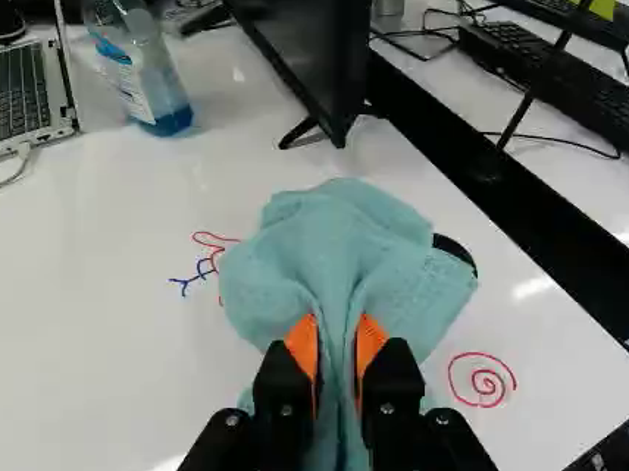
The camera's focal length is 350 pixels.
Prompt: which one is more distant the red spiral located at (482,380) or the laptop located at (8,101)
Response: the laptop

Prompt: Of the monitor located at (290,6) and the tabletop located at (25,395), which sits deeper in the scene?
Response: the monitor

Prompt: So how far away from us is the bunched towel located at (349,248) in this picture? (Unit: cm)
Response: 19.1 cm

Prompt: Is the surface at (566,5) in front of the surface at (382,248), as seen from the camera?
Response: no

